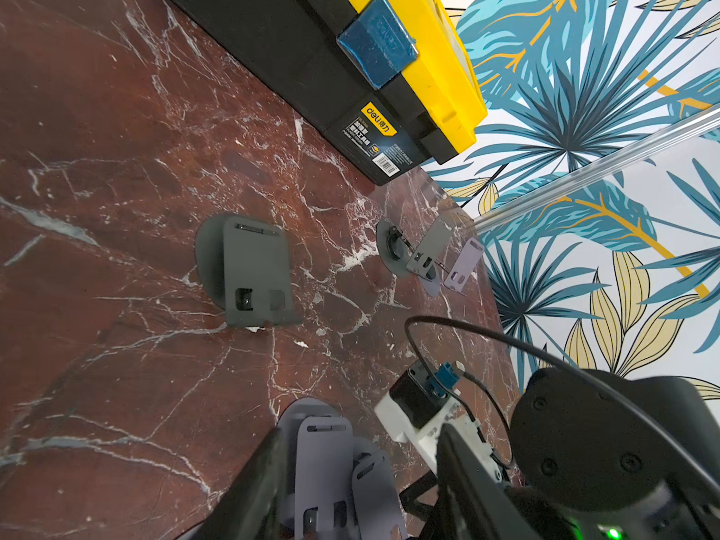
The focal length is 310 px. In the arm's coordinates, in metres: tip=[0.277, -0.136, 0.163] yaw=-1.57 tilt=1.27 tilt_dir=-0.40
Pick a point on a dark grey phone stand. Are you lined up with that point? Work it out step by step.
Dark grey phone stand: pixel (239, 245)
Where the gripper would land if it went straight down: (150, 461)
Offset right in the image ≈ 0.007 m
Offset up in the image ≈ 0.134 m
Image right, in the arm's axes = (cos(yaw), sin(yaw)) = (cos(-1.57), sin(-1.57)) = (0.001, -1.000)
Image up, in the arm's axes = (-sin(yaw), cos(yaw)) = (1.000, 0.001)
Move = offset right * image right + offset up * image up = 0.007 * (0.001, -1.000) + 0.134 * (1.000, 0.001) = (0.134, -0.007) m
Goal = tip + move = (0.277, -0.136) + (0.134, -0.007) = (0.411, -0.143) m
Distance to move = sqrt(0.134^2 + (-0.007)^2) = 0.134 m
Lined up (within 0.02 m)? 0.134 >= 0.02, so no
